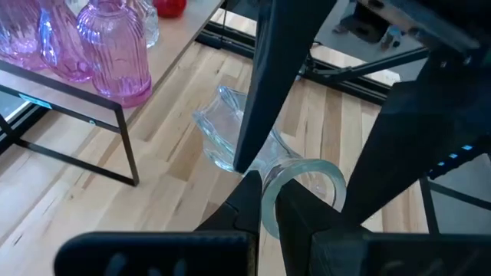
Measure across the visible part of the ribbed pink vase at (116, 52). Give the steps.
Physical span ≈ 5.7 cm
Edges: (88, 56), (145, 48)
Apparent span = sqrt((145 - 88)^2 + (56 - 48)^2) = 58 px
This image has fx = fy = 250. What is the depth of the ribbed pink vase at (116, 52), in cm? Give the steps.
Distance = focal length * physical span / apparent span = 250 * 5.7 / 58 = 24.6 cm
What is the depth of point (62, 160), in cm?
38.9
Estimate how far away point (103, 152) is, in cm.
41.3
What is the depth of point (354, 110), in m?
0.616
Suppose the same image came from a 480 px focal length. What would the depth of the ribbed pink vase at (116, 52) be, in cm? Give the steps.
Distance = focal length * physical span / apparent span = 480 * 5.7 / 58 = 47.2 cm
